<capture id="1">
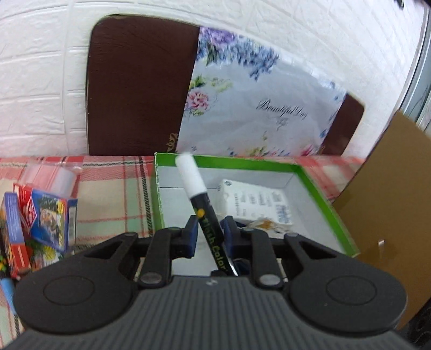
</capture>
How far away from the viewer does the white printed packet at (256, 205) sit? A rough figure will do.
about 12 in
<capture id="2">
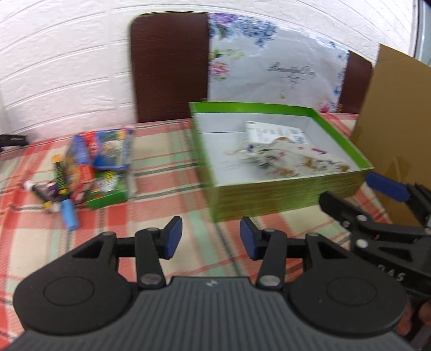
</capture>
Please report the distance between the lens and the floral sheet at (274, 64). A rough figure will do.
about 17 in
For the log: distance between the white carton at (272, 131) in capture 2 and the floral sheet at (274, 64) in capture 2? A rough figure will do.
about 8 in
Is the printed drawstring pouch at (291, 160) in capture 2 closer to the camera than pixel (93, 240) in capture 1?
no
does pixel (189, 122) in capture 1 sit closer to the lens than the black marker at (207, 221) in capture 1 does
no
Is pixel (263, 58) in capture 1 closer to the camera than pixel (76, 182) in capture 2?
no
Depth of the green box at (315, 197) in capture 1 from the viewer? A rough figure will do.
about 13 in
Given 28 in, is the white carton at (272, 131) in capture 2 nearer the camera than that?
yes
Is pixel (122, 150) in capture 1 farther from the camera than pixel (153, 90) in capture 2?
no
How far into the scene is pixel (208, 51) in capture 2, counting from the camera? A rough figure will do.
about 15 in
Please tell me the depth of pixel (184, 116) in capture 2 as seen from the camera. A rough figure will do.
about 18 in
